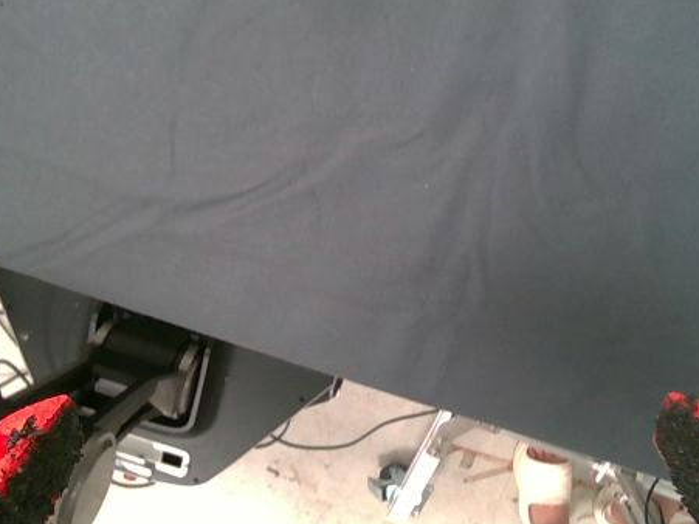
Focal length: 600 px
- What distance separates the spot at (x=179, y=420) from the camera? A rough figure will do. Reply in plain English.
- Estimated at 1.0 m.
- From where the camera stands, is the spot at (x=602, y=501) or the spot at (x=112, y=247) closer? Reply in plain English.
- It looks like the spot at (x=112, y=247) is nearer.
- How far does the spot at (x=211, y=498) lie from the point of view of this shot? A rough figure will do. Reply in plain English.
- 1.4 m from the camera.
